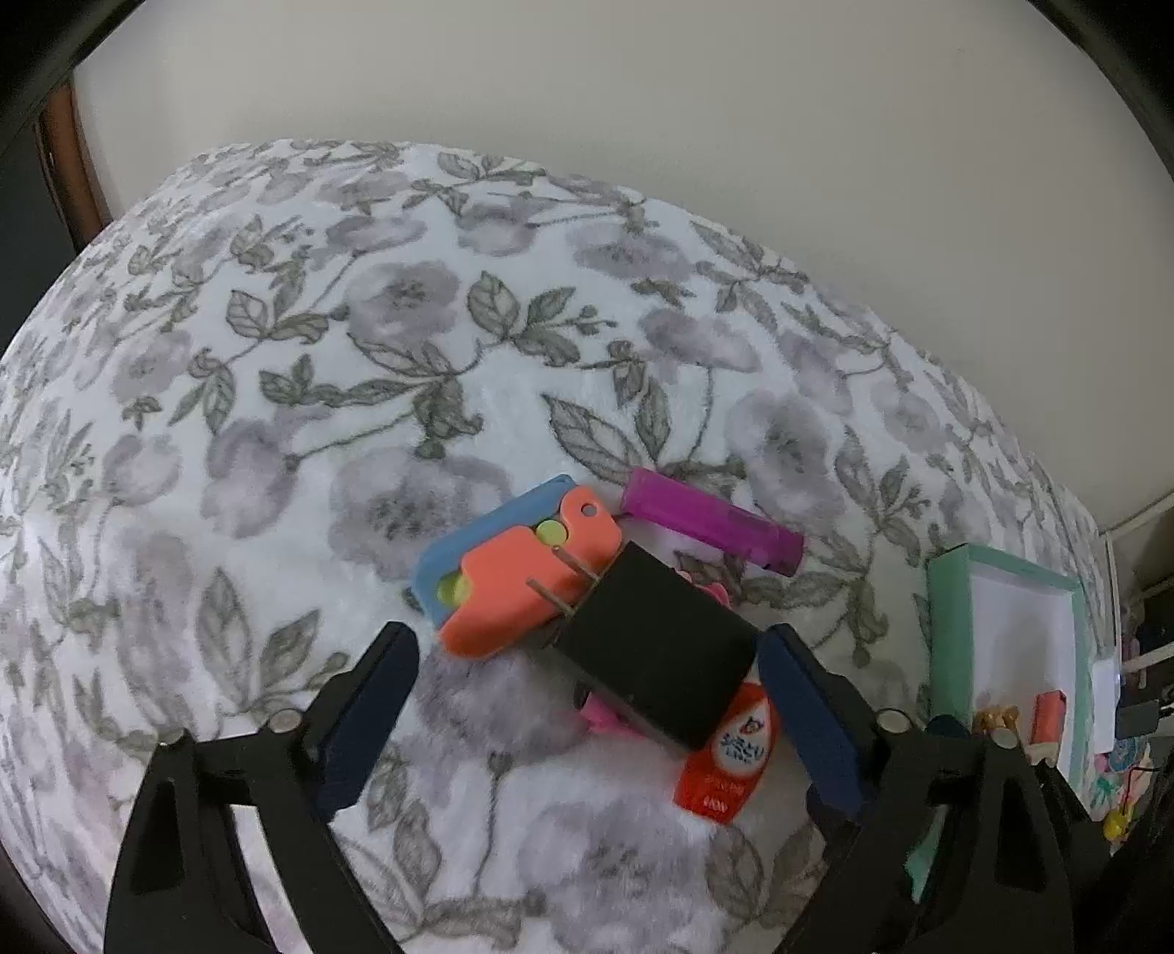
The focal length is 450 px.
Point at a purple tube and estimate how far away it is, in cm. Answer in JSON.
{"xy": [654, 498], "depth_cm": 17.0}
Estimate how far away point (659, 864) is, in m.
0.123
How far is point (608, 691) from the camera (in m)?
0.108
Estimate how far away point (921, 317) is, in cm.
28.0
